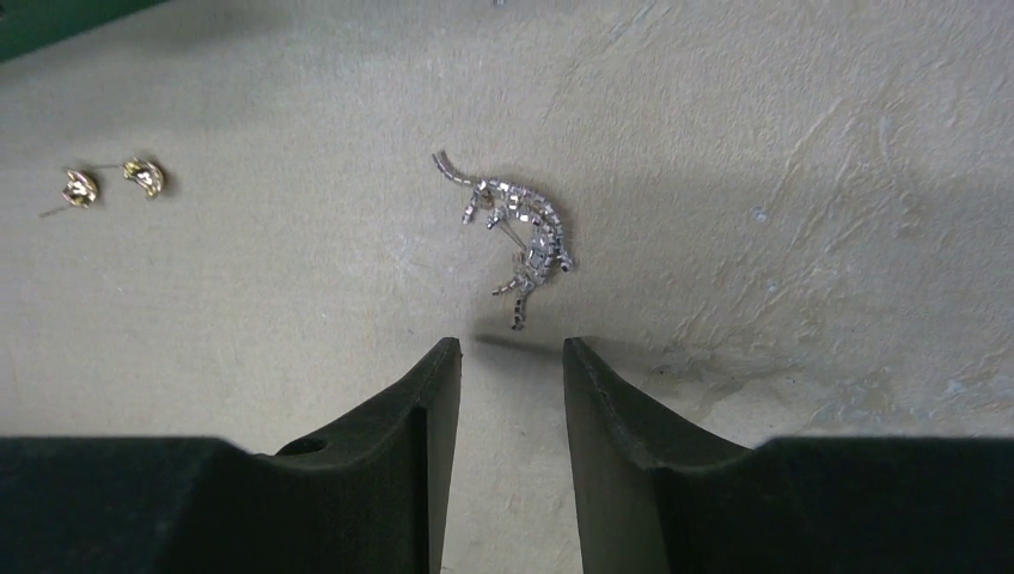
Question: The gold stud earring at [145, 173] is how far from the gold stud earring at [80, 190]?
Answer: approximately 2.8 cm

